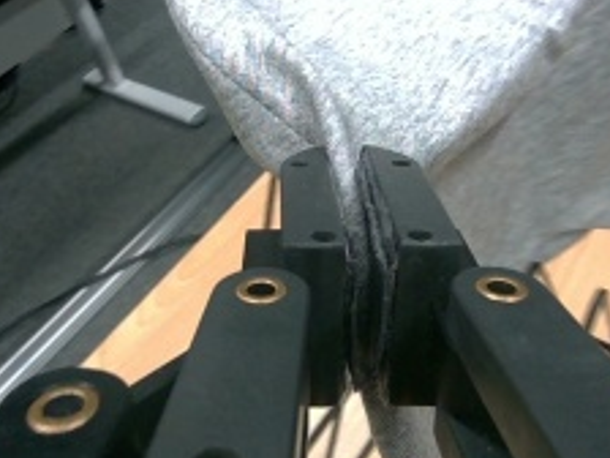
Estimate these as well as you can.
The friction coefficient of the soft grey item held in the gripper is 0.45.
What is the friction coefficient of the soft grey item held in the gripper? It is 0.45
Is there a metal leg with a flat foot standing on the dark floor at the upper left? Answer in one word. Yes
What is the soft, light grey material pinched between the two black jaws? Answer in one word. Fabric
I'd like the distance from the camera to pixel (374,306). The range from the camera to pixel (374,306) is 9.3 centimetres.
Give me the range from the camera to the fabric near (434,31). Looking through the camera, the fabric near (434,31) is about 15.1 centimetres away.
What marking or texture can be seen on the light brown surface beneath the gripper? It has a faint wood-grain pattern.
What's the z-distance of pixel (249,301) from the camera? From the viewpoint of this photo, pixel (249,301) is 7.4 centimetres away.
